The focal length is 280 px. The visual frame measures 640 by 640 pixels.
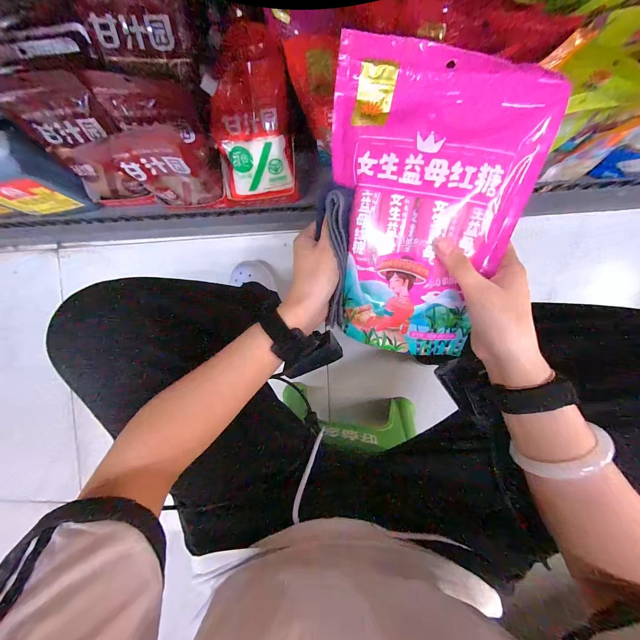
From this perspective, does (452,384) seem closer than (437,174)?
No

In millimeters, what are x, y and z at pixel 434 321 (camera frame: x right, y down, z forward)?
(115, 2, 276)

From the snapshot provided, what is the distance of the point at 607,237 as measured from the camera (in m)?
0.69

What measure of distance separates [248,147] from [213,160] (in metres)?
0.07

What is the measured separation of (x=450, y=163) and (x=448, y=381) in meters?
0.20

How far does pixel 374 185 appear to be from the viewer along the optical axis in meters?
0.25

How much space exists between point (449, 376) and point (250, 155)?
47.1cm

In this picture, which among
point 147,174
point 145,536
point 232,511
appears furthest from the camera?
point 147,174

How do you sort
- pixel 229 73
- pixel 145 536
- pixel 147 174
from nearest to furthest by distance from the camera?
pixel 145 536 → pixel 229 73 → pixel 147 174

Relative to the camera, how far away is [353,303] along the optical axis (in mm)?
289

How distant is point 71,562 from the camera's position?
0.17m

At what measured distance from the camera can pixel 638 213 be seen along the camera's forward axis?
0.65 metres

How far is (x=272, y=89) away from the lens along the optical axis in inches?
16.75

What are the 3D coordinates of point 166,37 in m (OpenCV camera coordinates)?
(-0.207, -0.382, 0.372)

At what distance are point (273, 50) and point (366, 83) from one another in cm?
26.7

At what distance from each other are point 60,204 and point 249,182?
0.40m

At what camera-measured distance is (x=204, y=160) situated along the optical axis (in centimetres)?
47.4

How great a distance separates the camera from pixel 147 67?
0.39m

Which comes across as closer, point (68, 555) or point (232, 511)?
point (68, 555)

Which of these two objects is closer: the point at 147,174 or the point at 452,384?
the point at 452,384

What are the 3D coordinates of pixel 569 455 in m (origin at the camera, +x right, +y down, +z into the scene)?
(0.208, 0.114, 0.230)

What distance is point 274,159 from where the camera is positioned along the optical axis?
0.49 meters

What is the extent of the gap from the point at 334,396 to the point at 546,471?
0.57 metres
